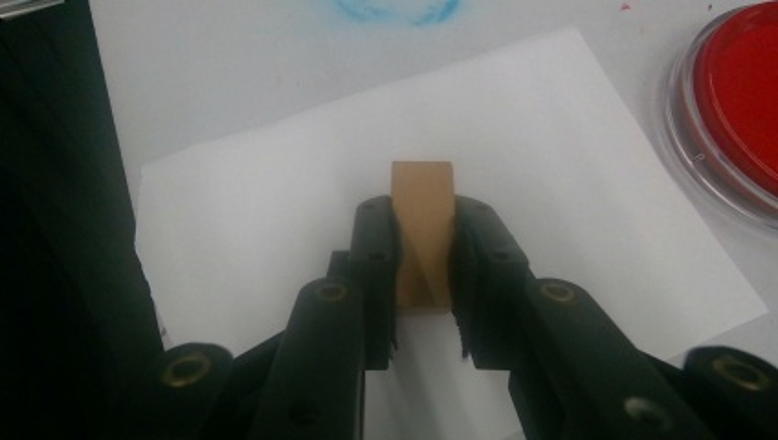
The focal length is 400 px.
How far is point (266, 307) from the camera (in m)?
0.110
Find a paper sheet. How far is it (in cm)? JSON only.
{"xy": [516, 114], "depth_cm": 13.1}
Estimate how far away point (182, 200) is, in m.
0.118
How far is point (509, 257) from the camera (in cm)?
7.3
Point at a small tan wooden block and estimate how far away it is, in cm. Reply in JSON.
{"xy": [422, 178], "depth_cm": 9.6}
